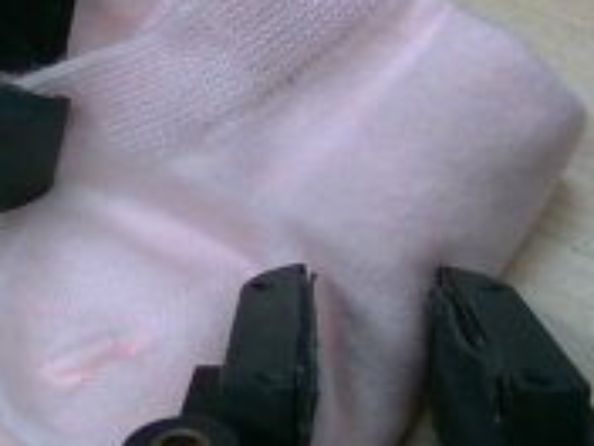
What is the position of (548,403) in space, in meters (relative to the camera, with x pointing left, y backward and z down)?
(-0.024, -0.067, 0.017)

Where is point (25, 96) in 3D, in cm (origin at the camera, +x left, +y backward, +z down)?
(4.4, -12.2, -2.0)

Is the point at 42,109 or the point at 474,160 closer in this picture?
the point at 474,160

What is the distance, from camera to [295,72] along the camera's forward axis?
12.4 cm

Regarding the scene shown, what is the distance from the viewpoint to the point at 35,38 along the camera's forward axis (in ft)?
0.471

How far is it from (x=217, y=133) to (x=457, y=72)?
4.4 centimetres

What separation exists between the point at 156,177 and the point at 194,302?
0.034m

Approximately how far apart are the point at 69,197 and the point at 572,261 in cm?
8.7

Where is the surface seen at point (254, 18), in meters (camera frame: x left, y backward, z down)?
(0.006, -0.117, -0.032)

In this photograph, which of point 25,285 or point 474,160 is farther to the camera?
point 25,285

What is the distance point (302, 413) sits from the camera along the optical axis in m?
0.072

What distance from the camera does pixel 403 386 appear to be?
9.4cm

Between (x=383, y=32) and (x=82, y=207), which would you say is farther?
(x=82, y=207)

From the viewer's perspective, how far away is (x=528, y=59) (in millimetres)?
98

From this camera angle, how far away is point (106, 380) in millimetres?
100

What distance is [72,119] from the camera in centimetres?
13.1

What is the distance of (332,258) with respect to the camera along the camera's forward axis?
0.322 feet

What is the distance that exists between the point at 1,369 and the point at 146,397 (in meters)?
0.025

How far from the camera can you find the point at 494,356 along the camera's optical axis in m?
0.074

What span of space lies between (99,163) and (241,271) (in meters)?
0.041

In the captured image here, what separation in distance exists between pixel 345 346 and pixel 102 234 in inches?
2.18
